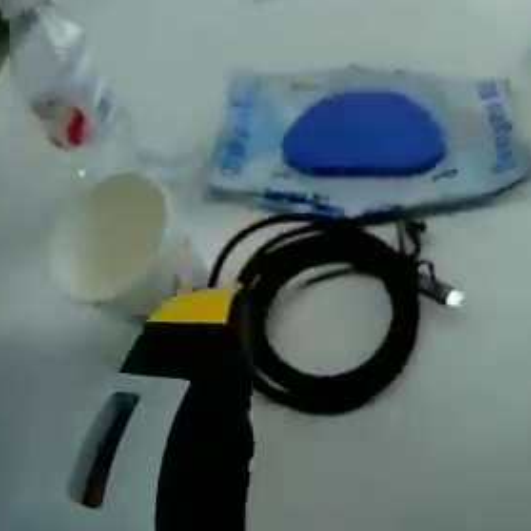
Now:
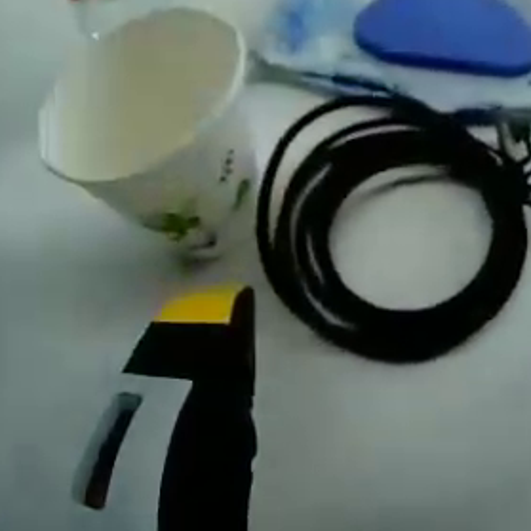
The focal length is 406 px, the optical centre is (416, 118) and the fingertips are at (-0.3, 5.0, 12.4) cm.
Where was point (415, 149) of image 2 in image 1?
[328, 251]
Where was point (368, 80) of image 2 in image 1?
[292, 194]
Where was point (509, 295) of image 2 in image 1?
[404, 362]
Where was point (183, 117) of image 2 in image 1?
[139, 254]
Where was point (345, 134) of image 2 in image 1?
[272, 244]
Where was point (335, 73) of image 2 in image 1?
[267, 190]
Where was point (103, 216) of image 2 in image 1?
[105, 310]
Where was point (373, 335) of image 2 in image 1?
[303, 396]
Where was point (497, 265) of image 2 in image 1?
[396, 337]
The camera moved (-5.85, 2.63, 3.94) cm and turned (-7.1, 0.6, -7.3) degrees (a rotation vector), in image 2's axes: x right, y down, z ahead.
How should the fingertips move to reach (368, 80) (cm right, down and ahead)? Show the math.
Match in image 1: (292, 194)
Lens distortion: too large to triangulate
Depth ≈ 20.5 cm
Right of the camera = (x - centre x) * depth / focal length = (368 - 416) * 20.5 / 406 = -2.4 cm
Down from the camera = (y - centre y) * depth / focal length = (80 - 118) * 20.5 / 406 = -1.9 cm
Offset = (right, down, depth) - fingertips = (-2.4, -1.9, 20.5) - (-0.3, 5.0, 12.4) = (-2.1, -6.9, 8.1) cm
Between the fingers? no
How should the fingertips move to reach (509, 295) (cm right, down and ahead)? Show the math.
Match in image 1: (404, 362)
Lens distortion: too large to triangulate
Depth ≈ 14.6 cm
Right of the camera ≈ 3.7 cm
Down from the camera ≈ 7.0 cm
Offset = (right, down, depth) - fingertips = (3.7, 7.0, 14.6) - (-0.3, 5.0, 12.4) = (4.0, 2.0, 2.2) cm
Between the fingers? no
